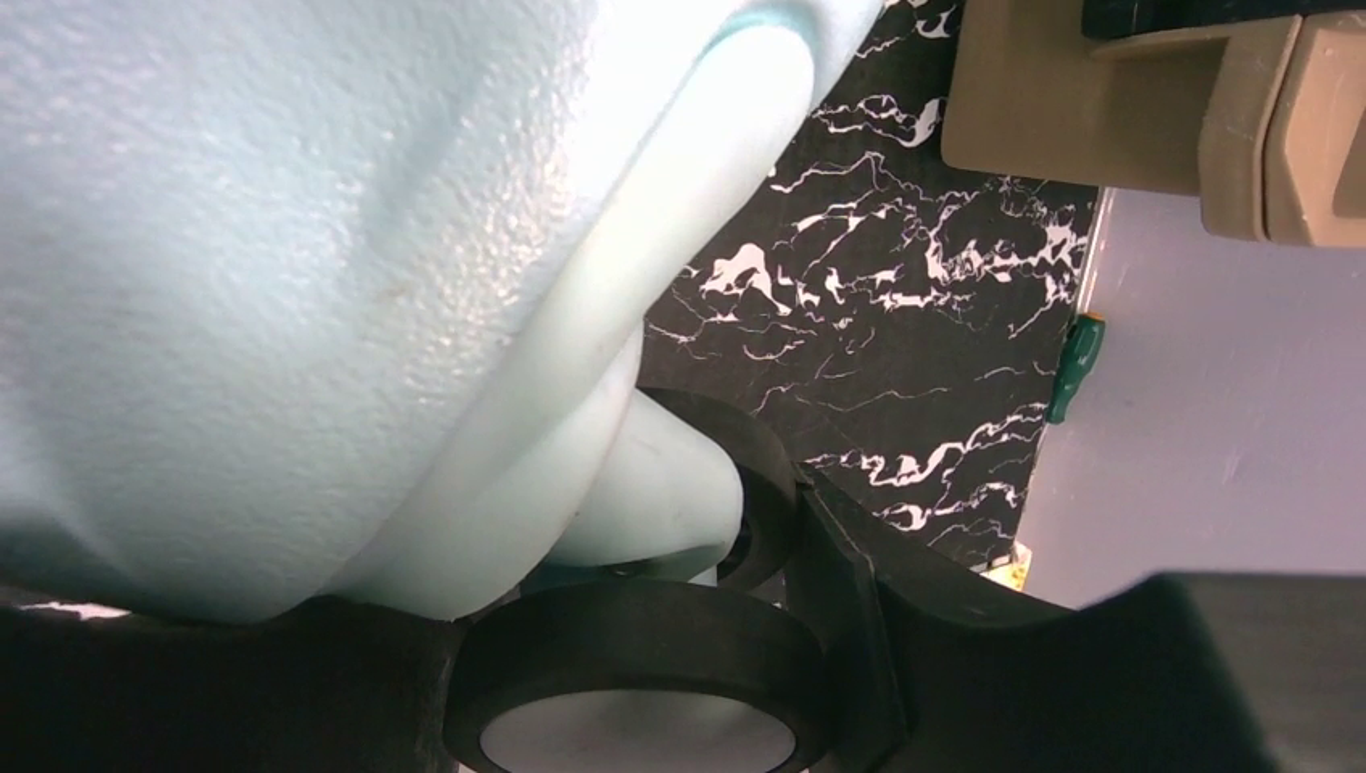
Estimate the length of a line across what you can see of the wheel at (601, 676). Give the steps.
Actual size ≈ 5.0 cm
Endpoints: (451, 676), (822, 676)
Size in the image = 822 - 451 = 371 px
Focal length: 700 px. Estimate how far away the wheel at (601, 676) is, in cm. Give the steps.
Distance from the camera = focal length × actual size / size in the image = 700 × 5.0 / 371 = 9.4 cm
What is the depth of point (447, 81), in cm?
5.1
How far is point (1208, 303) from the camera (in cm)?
46.5
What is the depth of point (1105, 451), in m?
0.529
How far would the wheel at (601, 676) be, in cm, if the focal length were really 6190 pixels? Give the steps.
Distance from the camera = focal length × actual size / size in the image = 6190 × 5.0 / 371 = 83.4 cm
